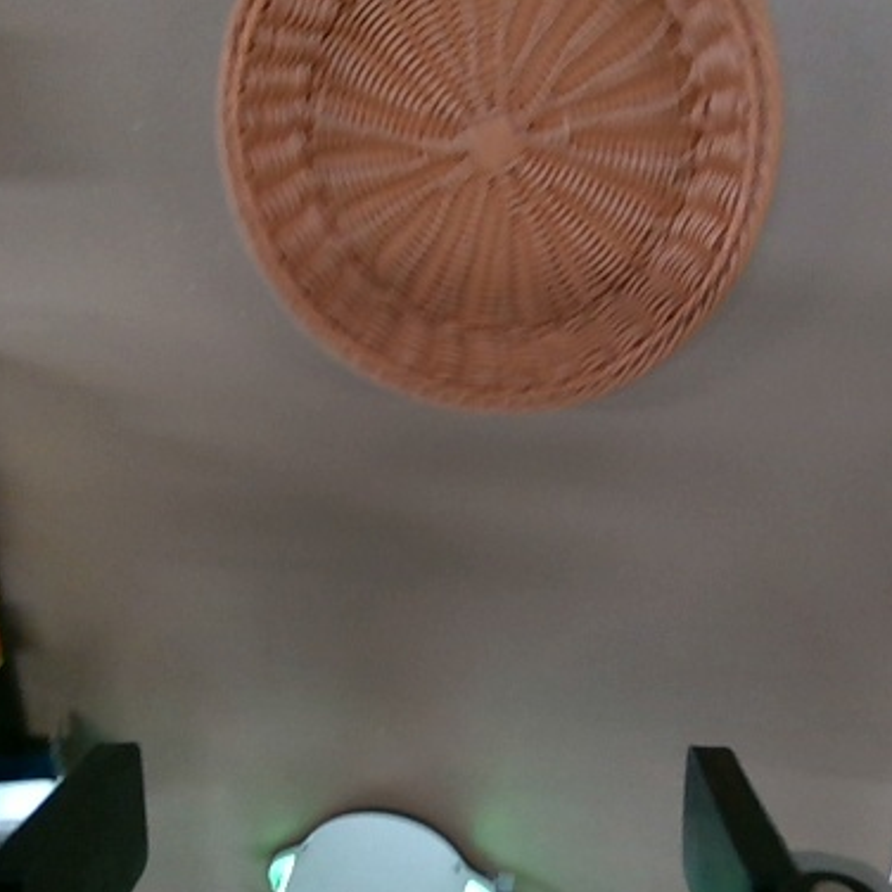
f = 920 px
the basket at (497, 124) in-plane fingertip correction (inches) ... right: 0.7 and up: 7.2
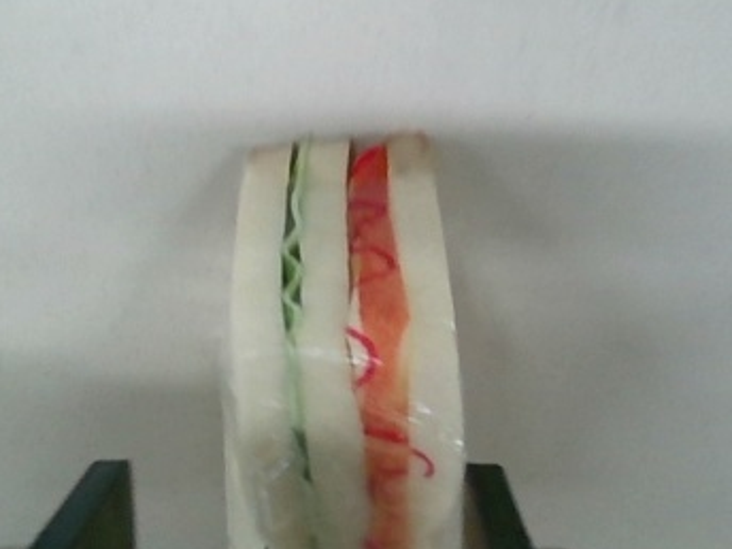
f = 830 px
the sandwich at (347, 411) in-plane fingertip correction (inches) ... right: 0.4 and up: 0.8
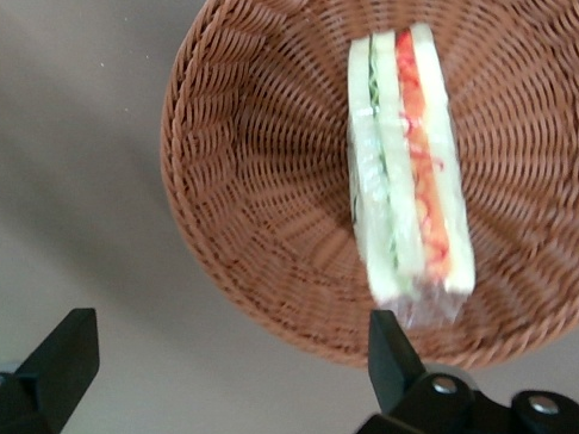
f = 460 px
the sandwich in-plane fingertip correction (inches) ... right: 3.2 and up: 1.4
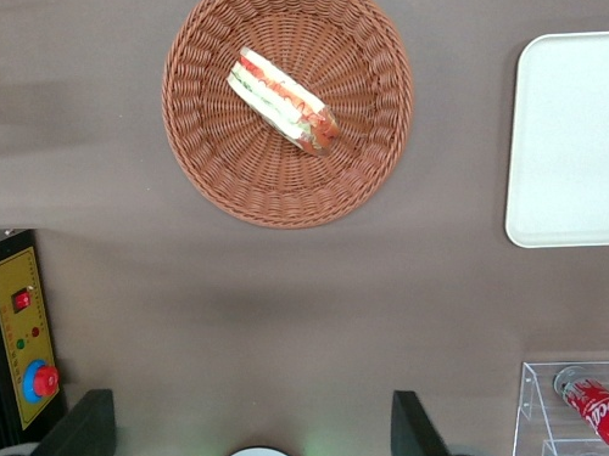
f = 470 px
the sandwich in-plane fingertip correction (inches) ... right: 0.3 and up: 5.9
